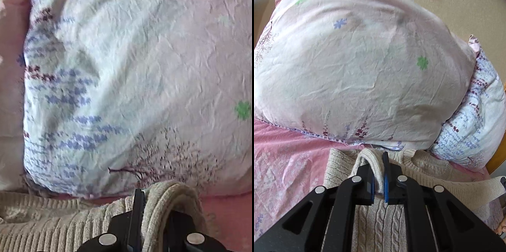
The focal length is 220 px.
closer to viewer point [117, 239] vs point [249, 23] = point [117, 239]
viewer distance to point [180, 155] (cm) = 25.1
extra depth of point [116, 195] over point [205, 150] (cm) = 5.8
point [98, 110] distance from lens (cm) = 26.2
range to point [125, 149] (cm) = 26.1
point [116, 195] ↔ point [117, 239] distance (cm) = 23.1
